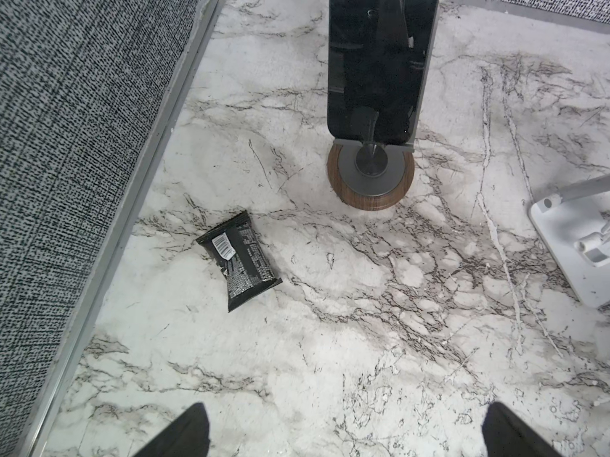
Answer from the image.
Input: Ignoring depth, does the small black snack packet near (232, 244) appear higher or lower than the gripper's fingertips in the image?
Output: higher
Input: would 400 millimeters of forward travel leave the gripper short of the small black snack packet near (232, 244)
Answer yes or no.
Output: no
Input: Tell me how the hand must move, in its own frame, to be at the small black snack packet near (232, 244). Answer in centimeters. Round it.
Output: left by 10, down by 2, forward by 18
